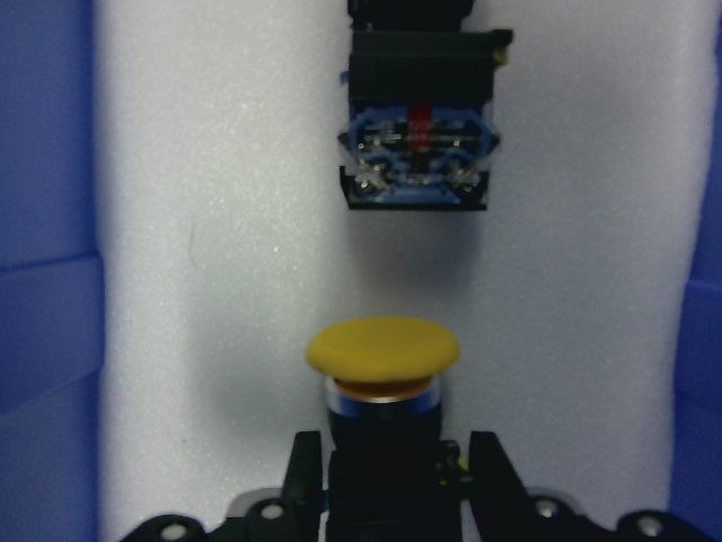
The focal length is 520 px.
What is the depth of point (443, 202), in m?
0.12
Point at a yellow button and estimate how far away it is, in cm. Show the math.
Position in the image: (379, 349)
Edge pixels: (307, 349), (458, 349)
Apparent span = 458 - 307 = 151 px
True span ≈ 4.0 cm
Depth = focal length · true span / apparent span = 520 · 4.0 / 151 = 13.8 cm
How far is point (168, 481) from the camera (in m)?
0.16
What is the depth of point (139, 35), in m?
0.14
